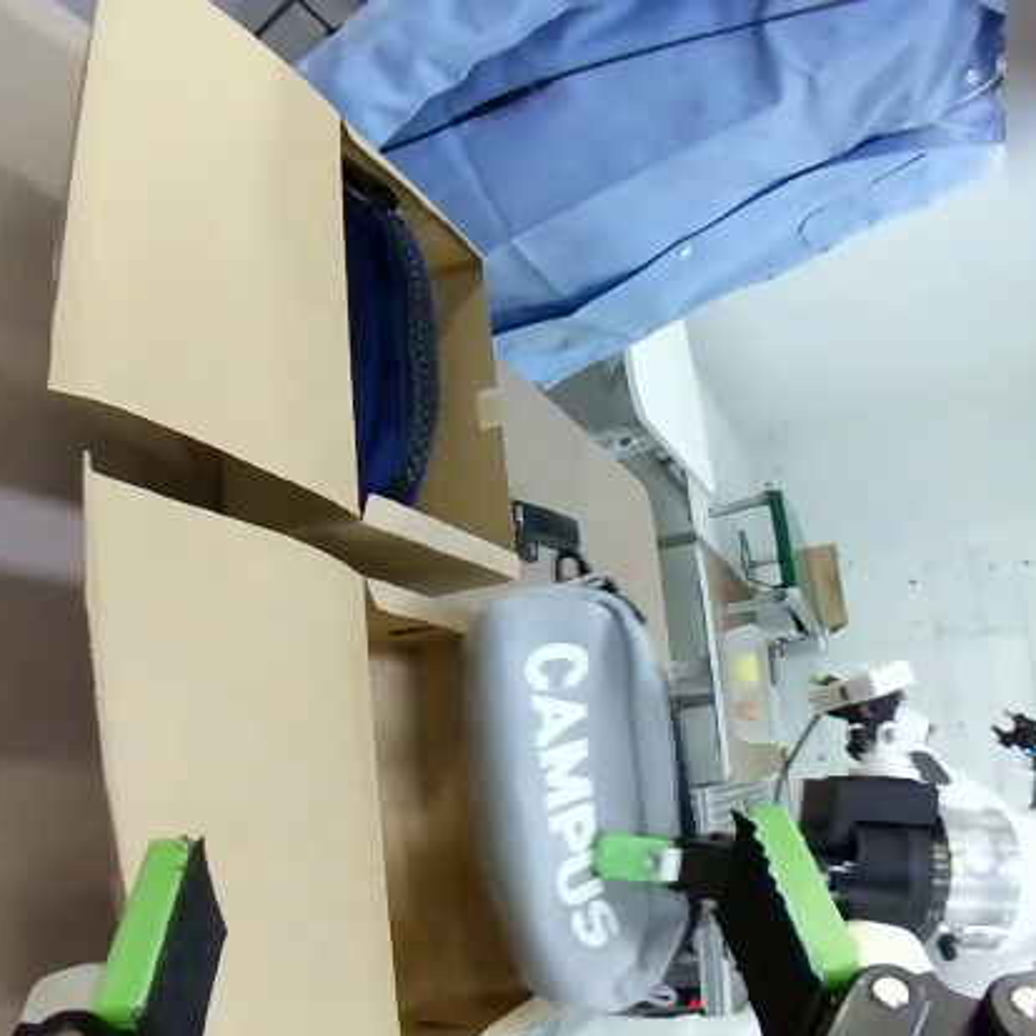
Is the box at (203,319) sitting left or right of the grey pouch in the photo? Format: JSON
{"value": "left"}
Toward the grey pouch, does the box at (203,319) need to move up or down in the image? Format: JSON
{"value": "down"}
